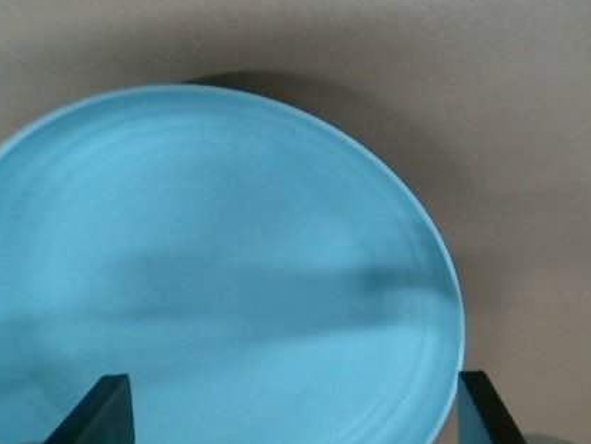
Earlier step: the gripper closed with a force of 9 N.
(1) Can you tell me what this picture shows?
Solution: A round, smooth dish lies on a plain surface, with the dark tips of a gripper showing at the bottom edge.
(2) depth from camera for the point at (428, 297)
Say it as you would aloud.
Solution: Twenty-two centimetres.
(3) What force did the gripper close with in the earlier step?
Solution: The gripper closed with a force of 9 N.
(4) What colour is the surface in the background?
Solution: Greyish brown
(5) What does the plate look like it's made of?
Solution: Probably plastic
